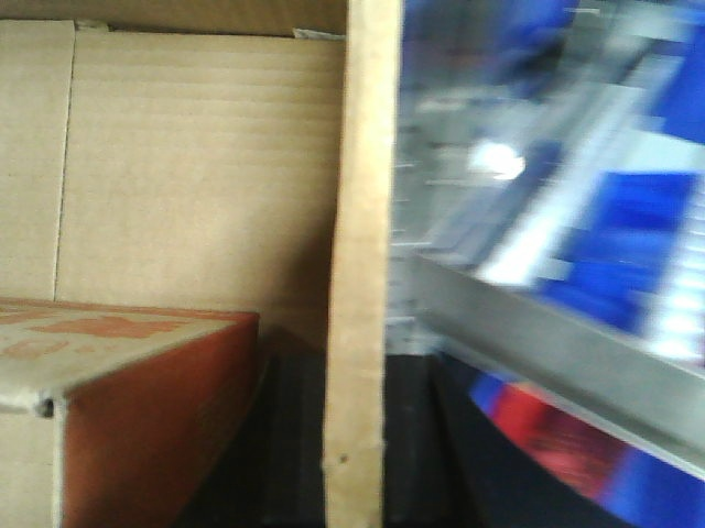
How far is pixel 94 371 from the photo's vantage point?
4.19 inches

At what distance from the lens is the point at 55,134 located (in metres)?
0.270

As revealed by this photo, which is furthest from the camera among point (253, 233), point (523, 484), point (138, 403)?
point (253, 233)

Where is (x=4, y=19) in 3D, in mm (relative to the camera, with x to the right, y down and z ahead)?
(-145, -95, 227)

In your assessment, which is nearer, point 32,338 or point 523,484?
point 523,484

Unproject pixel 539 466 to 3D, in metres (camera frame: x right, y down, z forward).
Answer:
(0.025, 0.030, 0.075)

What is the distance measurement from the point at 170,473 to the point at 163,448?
0.018 m

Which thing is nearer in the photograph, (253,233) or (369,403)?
(369,403)

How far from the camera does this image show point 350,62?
0.085m

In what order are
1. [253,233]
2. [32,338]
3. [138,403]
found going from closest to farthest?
[138,403] < [32,338] < [253,233]

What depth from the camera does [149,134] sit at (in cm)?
25.5

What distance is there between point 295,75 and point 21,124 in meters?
0.134

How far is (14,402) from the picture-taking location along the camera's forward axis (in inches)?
4.09

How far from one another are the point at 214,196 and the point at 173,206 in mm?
19

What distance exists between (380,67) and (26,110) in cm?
24.9

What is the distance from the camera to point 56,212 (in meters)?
0.269

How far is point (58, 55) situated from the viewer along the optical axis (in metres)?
0.276

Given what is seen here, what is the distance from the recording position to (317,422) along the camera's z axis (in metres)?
0.085

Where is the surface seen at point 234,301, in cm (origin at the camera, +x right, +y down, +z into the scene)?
(-5.0, 2.3, 22.8)

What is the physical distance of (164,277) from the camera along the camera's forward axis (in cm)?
25.1

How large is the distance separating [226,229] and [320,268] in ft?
0.168

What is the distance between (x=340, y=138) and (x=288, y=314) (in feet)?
0.302

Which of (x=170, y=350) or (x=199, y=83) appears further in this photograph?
(x=199, y=83)
